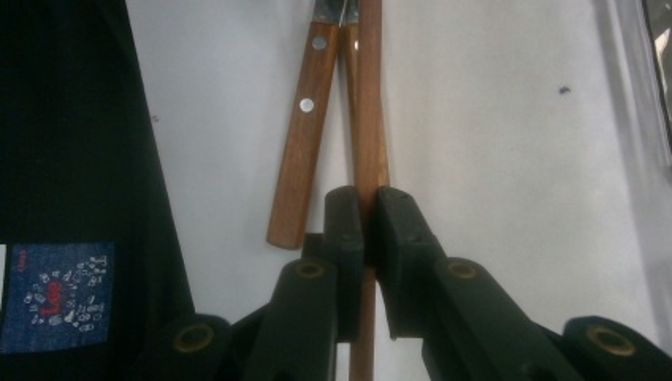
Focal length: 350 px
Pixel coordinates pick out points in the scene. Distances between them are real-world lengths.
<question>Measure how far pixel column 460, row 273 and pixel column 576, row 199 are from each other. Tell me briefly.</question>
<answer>Approximately 141 millimetres.</answer>
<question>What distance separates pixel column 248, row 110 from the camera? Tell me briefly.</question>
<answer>Around 155 millimetres.</answer>
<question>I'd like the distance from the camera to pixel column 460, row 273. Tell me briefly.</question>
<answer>Around 66 millimetres.</answer>
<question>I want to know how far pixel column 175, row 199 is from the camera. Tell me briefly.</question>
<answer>153 millimetres from the camera.</answer>
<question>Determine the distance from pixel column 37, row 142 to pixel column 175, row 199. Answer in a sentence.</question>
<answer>My estimate is 75 millimetres.</answer>
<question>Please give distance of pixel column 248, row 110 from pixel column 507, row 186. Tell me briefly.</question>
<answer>Looks like 128 millimetres.</answer>
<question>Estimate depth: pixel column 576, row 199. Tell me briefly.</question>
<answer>Depth: 169 millimetres.</answer>
